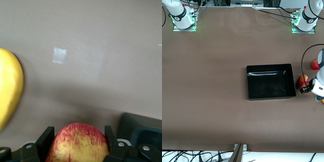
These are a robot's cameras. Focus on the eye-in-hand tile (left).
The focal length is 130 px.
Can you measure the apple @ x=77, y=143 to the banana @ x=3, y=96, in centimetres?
19.4 centimetres
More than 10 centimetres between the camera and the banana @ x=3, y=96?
yes
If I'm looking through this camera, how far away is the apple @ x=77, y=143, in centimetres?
11.4 centimetres
